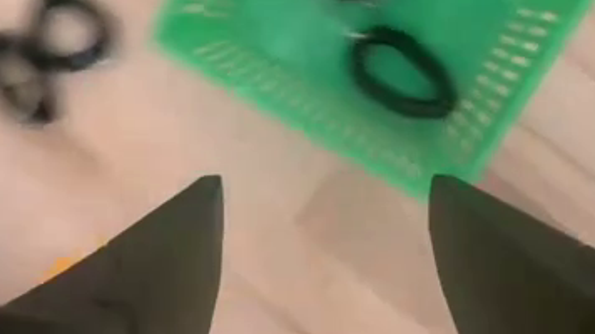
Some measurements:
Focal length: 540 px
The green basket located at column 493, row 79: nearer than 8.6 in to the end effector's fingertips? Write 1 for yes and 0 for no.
1
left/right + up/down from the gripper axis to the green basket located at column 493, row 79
right: 3.5 in; down: 0.8 in
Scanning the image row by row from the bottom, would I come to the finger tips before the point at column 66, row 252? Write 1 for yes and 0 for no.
0
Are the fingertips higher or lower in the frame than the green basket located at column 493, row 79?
lower
